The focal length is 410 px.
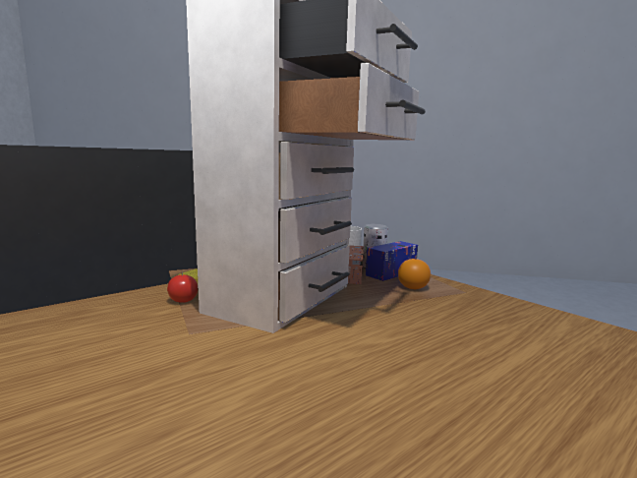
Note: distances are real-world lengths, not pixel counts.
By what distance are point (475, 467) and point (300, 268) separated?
43.3cm

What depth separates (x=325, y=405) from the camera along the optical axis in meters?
0.516

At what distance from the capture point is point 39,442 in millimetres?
443

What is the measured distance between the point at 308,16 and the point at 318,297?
0.502 metres

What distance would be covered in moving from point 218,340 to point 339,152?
0.435 metres

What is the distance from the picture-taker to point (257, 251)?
0.709m

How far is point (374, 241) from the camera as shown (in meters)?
1.115

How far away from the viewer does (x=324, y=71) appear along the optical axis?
2.408 ft

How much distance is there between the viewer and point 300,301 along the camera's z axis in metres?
0.770

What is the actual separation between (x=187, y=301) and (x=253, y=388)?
0.357 metres

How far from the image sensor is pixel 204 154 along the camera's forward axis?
28.69 inches

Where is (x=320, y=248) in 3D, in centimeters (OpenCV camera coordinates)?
(0.5, 2.0, 81.9)

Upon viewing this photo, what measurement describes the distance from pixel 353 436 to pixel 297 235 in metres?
0.365

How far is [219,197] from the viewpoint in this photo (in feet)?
2.391

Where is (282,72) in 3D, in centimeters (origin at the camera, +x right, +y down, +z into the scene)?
(-6.0, -27.6, 68.5)

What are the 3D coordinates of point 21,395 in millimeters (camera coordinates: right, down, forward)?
(-380, 201, 525)

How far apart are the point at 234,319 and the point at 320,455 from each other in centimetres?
37.8

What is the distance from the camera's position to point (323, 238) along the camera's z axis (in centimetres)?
82.5
